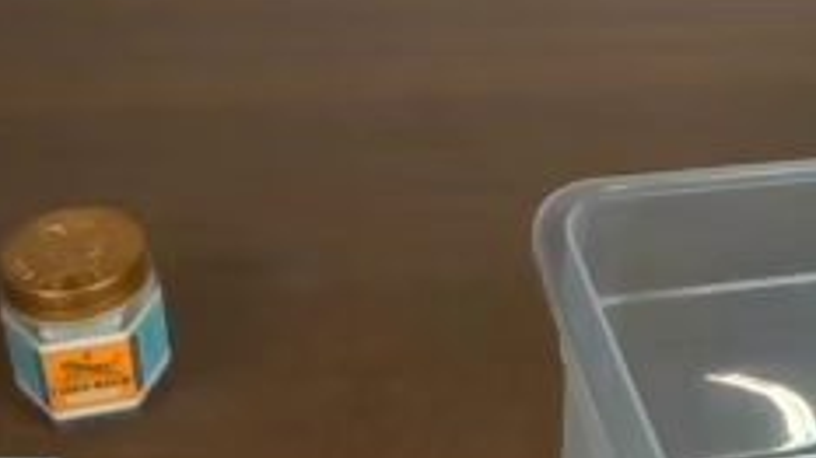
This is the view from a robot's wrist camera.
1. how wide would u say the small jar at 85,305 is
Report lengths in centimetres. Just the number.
4.2
